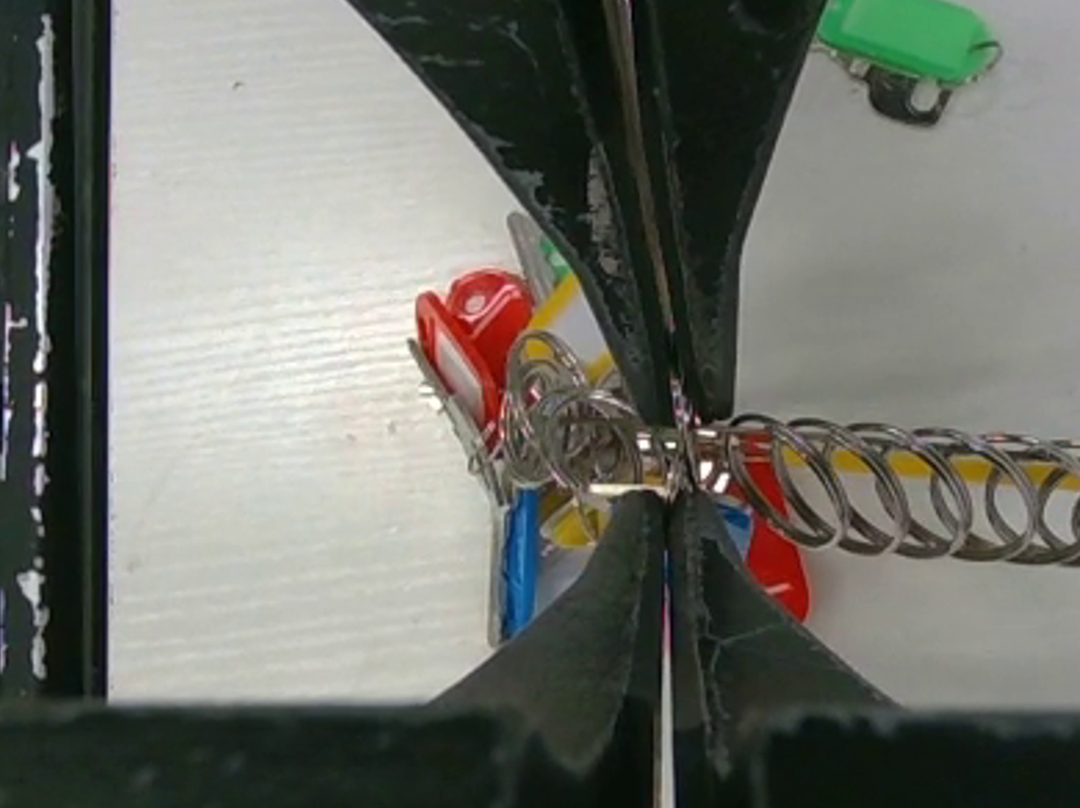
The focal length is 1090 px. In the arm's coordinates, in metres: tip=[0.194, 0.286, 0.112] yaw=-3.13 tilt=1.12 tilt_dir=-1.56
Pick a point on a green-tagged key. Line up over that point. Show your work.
Green-tagged key: at (895, 37)
Where the gripper would land: (667, 563)
Offset right in the image ≈ 0.057 m
Offset up in the image ≈ 0.130 m
Image right, in the arm's axes = (cos(yaw), sin(yaw)) = (cos(-3.13), sin(-3.13)) = (-1.000, -0.012)
Image up, in the arm's axes = (-sin(yaw), cos(yaw)) = (0.012, -1.000)
Move = offset right × image right + offset up × image up = 0.057 × (-1.000, -0.012) + 0.130 × (0.012, -1.000) = (-0.055, -0.131) m
New position = tip + move = (0.194, 0.286) + (-0.055, -0.131) = (0.139, 0.155) m
Distance to move = √((-0.055)² + (-0.131)²) = 0.142 m
Lined up to begin with (within 0.02 m)? 0.142 ≥ 0.02, so no
